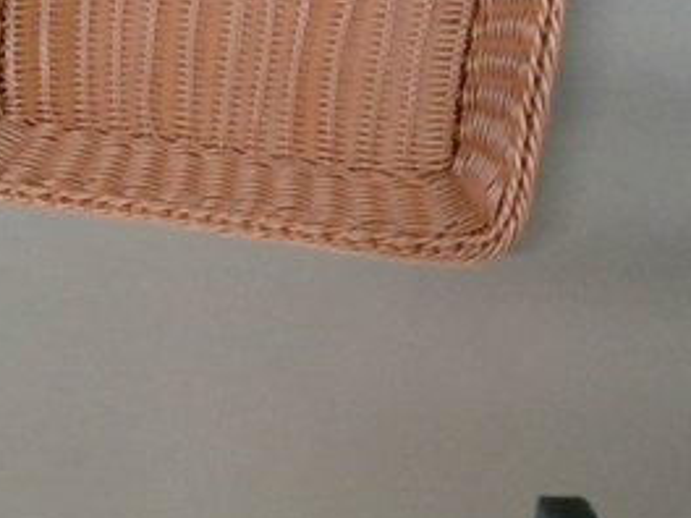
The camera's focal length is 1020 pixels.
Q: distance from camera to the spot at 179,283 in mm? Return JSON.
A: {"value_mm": 625}
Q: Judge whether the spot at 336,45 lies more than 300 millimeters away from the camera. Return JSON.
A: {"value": true}
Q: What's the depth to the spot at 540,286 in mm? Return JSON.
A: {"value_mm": 628}
